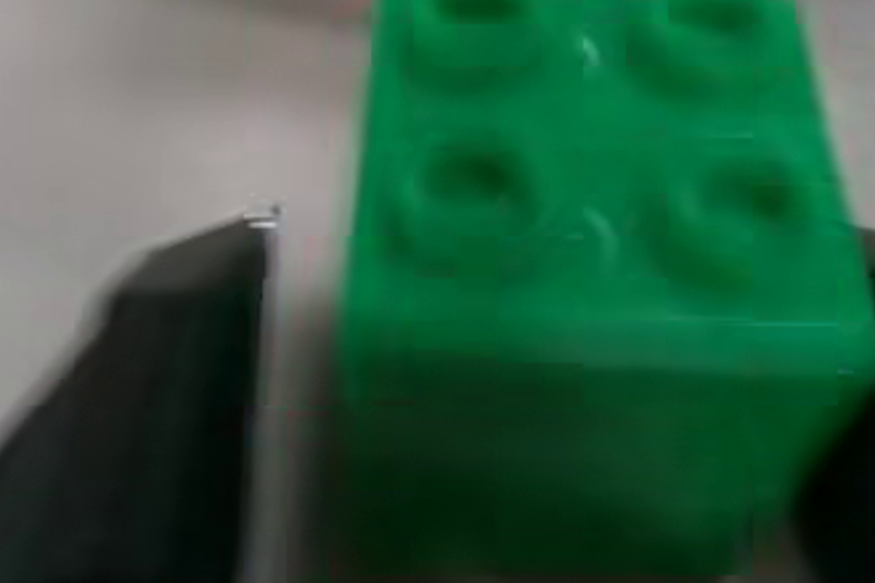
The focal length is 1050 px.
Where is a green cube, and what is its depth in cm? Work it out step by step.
Pixel: (611, 324)
Endpoints: (349, 260), (864, 271)
Span in the image = √((864 - 349)² + (271 - 260)²) = 515 px
Physical span ≈ 3.4 cm
Distance from the camera = focal length × physical span / span in the image = 1050 × 3.4 / 515 = 6.9 cm
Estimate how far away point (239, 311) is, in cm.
8.1
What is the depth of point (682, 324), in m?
0.07
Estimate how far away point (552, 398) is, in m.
0.07
